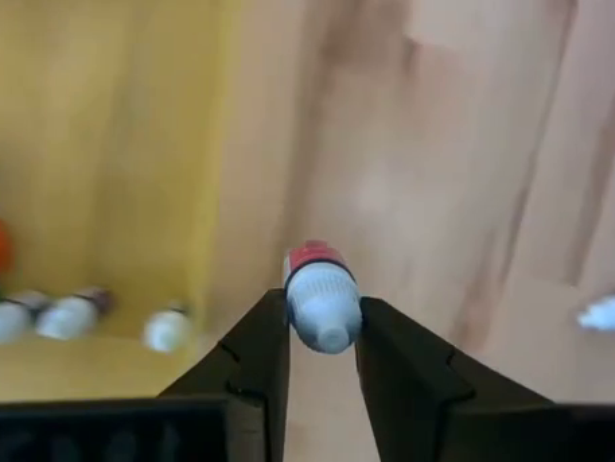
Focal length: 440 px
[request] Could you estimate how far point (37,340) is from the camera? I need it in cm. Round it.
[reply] 23
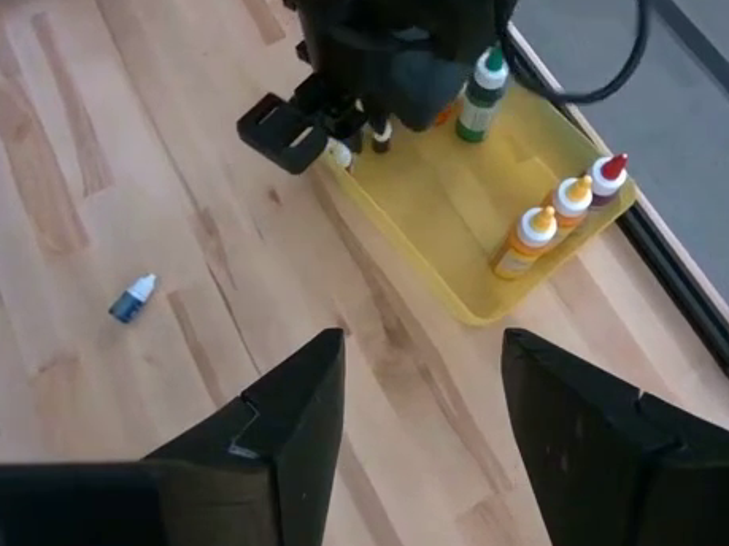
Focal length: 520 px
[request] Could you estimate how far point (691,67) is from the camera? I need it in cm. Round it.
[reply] 156
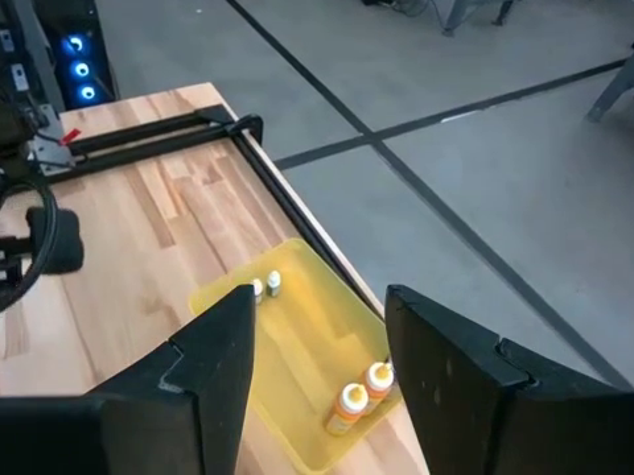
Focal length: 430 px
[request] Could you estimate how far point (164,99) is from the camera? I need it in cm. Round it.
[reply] 86
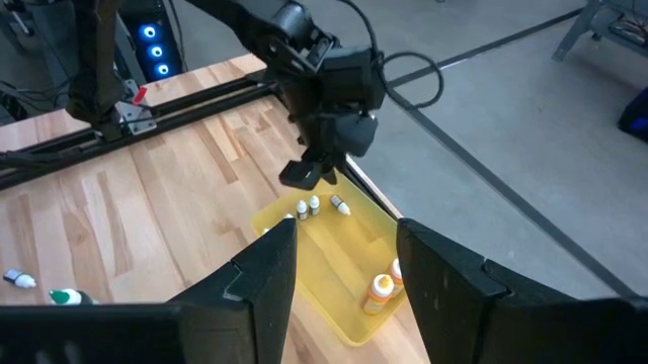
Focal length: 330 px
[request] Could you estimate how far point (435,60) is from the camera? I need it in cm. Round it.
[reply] 252
